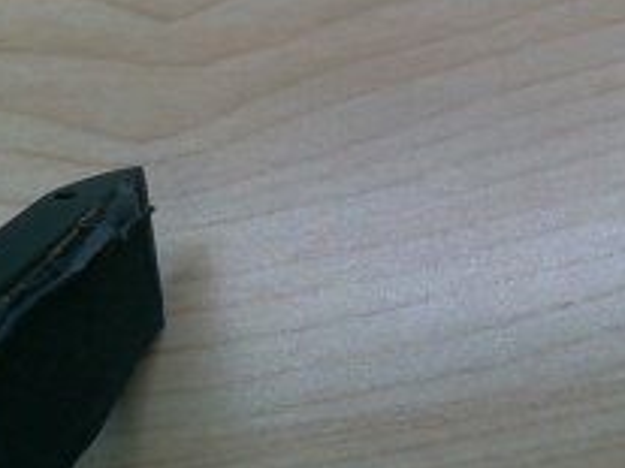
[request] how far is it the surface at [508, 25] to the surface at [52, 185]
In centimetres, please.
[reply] 10.8
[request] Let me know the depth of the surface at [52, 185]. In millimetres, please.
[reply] 149
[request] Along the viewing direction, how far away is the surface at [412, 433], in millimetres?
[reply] 124
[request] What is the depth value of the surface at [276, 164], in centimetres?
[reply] 14.3
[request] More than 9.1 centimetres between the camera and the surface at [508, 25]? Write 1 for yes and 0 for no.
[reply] 1
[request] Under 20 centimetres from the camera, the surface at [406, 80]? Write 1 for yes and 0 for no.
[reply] 1
